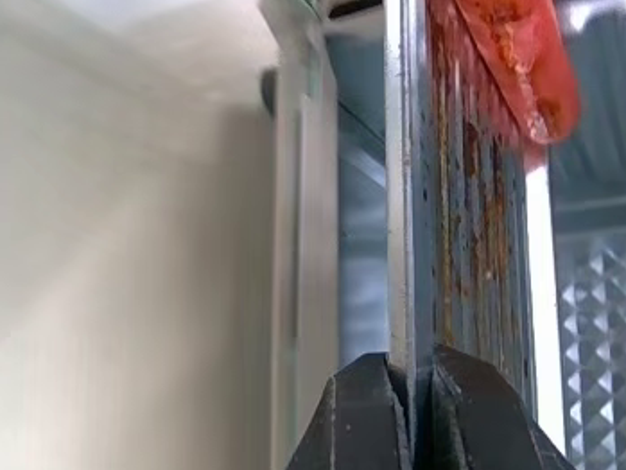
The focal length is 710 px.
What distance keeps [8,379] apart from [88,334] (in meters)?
0.033

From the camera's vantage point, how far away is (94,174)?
0.238 meters

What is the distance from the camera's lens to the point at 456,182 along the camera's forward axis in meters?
0.120

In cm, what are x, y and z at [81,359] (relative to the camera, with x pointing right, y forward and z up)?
(-7.0, 21.4, -3.8)

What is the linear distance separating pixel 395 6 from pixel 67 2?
6.98 inches

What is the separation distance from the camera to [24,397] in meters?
0.193

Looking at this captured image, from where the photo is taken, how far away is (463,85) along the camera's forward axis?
135 mm

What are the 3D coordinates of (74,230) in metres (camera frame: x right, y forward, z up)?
(-0.074, 0.225, 0.001)

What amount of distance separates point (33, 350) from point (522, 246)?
152 mm

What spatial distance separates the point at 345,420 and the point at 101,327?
0.546 ft

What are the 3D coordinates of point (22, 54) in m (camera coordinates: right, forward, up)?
(-0.087, 0.222, 0.053)

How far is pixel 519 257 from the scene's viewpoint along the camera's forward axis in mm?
216

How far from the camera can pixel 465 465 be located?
6.5cm

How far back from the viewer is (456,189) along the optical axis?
4.69 inches

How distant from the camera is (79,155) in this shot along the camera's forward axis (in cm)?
23.4

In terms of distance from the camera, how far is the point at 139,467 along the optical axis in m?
0.223
